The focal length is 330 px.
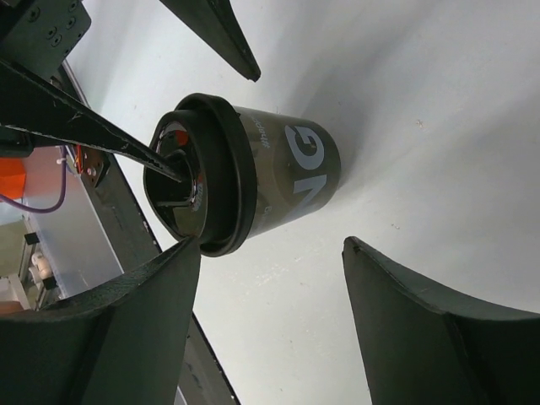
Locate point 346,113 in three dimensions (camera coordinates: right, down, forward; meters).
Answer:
(0.050, -0.063, 0.228)

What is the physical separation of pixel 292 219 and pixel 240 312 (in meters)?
0.181

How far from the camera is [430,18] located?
184mm

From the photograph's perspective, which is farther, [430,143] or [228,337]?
[228,337]

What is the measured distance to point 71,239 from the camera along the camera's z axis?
64.6cm

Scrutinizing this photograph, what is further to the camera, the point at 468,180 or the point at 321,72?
the point at 321,72

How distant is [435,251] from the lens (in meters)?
0.207

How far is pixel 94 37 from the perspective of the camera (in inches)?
16.63

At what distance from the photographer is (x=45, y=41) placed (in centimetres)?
13.4

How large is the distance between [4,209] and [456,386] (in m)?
1.061

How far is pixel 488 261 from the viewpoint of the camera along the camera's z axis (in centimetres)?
18.9

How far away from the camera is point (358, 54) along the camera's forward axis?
0.214 m

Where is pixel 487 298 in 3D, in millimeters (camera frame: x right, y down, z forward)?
(126, 55, 193)

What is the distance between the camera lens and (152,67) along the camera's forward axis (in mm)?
354

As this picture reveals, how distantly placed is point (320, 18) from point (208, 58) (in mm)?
116

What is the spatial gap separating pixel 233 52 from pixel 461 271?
0.600 ft

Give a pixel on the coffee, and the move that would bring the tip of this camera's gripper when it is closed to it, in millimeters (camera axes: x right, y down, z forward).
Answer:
(270, 176), offset (-1, -31, 16)

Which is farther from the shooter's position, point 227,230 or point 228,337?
point 228,337
